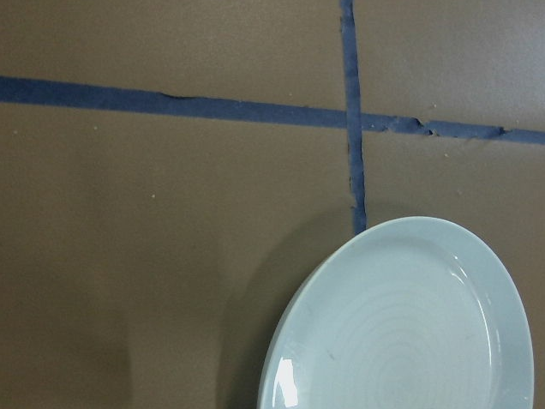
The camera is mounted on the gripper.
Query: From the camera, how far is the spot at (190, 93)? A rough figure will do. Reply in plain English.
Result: The camera is separated from the spot at (190, 93) by 0.18 meters.
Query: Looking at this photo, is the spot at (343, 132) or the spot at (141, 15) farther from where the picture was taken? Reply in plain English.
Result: Of the spot at (343, 132) and the spot at (141, 15), the one with the larger depth is the spot at (343, 132).
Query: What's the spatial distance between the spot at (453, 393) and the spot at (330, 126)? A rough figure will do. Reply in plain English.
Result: From the spot at (453, 393) to the spot at (330, 126) it is 0.17 meters.
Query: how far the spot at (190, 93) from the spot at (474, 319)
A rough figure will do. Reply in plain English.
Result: distance from the spot at (190, 93) to the spot at (474, 319) is roughly 0.21 meters
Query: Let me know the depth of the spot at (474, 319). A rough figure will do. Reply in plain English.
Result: The camera's distance to the spot at (474, 319) comes out to 0.24 meters.
